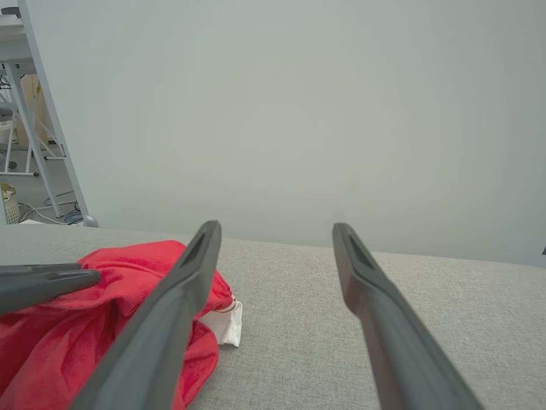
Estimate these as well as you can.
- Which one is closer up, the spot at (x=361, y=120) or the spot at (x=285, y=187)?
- the spot at (x=361, y=120)
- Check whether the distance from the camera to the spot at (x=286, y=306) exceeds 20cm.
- yes
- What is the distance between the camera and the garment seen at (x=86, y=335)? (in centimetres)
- around 18.3cm
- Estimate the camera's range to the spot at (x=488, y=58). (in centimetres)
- around 44.6cm
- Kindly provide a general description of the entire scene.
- The view shows a grey, textured surface in front of a plain, pale upright panel or wall, with dark grey gripper fingers in the foreground. A piece of bright red fabric with a white portion lies at the lower left. Beyond the panel at the far left, a metal frame and some cluttered items can be seen.
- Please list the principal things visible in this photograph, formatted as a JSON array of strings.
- ["red fabric", "white tag or piece of cloth", "grey gripper fingers", "grey textured surface", "pale panel or wall", "metal frame", "woven basket", "cables"]
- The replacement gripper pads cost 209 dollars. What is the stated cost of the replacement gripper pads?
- 209 dollars
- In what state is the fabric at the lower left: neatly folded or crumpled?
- The fabric is crumpled.
